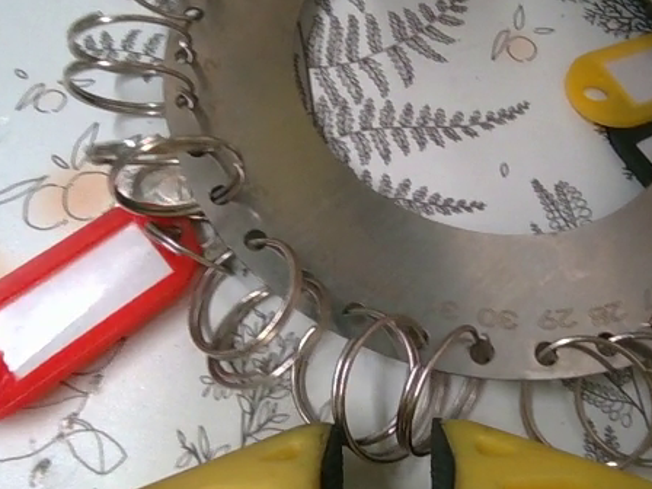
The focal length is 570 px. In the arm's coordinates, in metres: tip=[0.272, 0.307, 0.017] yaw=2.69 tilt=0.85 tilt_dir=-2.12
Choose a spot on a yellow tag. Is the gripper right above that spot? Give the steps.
Yellow tag: pixel (620, 86)
Where the gripper would land: (386, 449)
Gap right in the picture: about 0.054 m
Gap up in the picture: about 0.076 m
Picture right, in the arm's axes = (cos(yaw), sin(yaw)) = (cos(2.69), sin(2.69)) = (-0.900, 0.436)
Picture up, in the arm's axes = (-sin(yaw), cos(yaw)) = (-0.436, -0.900)
Move = gap right * picture right + gap up * picture up = 0.054 * (-0.900, 0.436) + 0.076 * (-0.436, -0.900) = (-0.082, -0.045) m
Goal = tip + move = (0.272, 0.307) + (-0.082, -0.045) = (0.190, 0.262) m
Length of the move = sqrt((-0.082)^2 + (-0.045)^2) = 0.094 m
Lined up (within 0.02 m)? 0.094 >= 0.02, so no
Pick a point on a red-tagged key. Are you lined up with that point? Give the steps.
Red-tagged key: pixel (35, 326)
Where the gripper would land: (386, 449)
Gap right in the picture: about -0.061 m
Gap up in the picture: about 0.020 m
Picture right, in the arm's axes = (cos(yaw), sin(yaw)) = (cos(2.69), sin(2.69)) = (-0.900, 0.436)
Picture up, in the arm's axes = (-sin(yaw), cos(yaw)) = (-0.436, -0.900)
Move = gap right * picture right + gap up * picture up = -0.061 * (-0.900, 0.436) + 0.020 * (-0.436, -0.900) = (0.046, -0.045) m
Goal = tip + move = (0.272, 0.307) + (0.046, -0.045) = (0.318, 0.262) m
Length of the move = sqrt(0.046^2 + (-0.045)^2) = 0.064 m
Lined up (within 0.02 m)? 0.064 >= 0.02, so no
